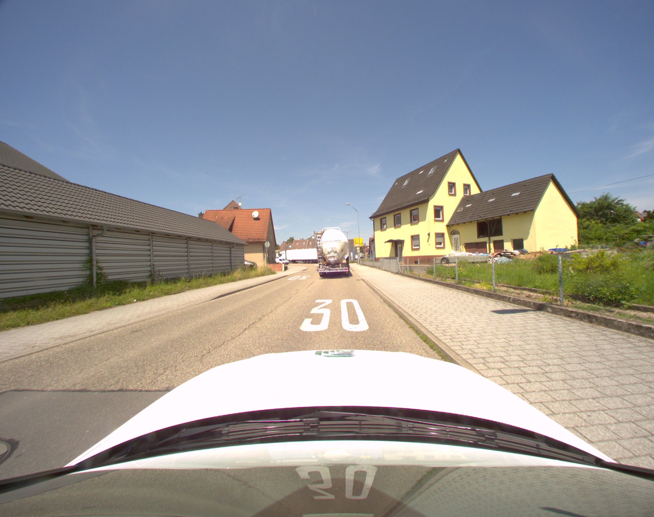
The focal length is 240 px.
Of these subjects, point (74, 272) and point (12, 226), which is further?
point (74, 272)

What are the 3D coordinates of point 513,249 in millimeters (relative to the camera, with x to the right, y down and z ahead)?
(14607, -595, 19612)

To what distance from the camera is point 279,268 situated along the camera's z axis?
1278 inches

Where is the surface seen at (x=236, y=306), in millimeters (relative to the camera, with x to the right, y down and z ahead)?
(-3168, 1619, 8117)

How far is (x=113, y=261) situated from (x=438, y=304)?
40.2 ft

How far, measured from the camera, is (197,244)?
15.6 m

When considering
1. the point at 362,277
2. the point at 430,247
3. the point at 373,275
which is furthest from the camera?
the point at 430,247

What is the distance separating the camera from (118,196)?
43.2ft

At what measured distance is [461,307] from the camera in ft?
20.0

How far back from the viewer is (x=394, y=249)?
3044cm

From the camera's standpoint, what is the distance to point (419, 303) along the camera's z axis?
7.05 m

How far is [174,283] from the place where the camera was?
40.4ft

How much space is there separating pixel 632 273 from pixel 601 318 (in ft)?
14.5

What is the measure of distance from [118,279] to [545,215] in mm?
27490

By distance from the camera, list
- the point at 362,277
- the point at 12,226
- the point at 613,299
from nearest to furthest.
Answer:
1. the point at 613,299
2. the point at 12,226
3. the point at 362,277

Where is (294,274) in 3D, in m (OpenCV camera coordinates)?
(-4.08, 1.85, 27.21)

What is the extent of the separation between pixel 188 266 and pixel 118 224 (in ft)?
16.1

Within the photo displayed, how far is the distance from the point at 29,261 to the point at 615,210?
235 feet

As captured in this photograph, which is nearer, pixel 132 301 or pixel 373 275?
pixel 132 301

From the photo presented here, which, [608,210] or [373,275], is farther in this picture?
[608,210]

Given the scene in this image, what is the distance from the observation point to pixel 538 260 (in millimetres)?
9558

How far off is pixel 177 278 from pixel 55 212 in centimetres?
556

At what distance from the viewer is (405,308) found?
636 centimetres
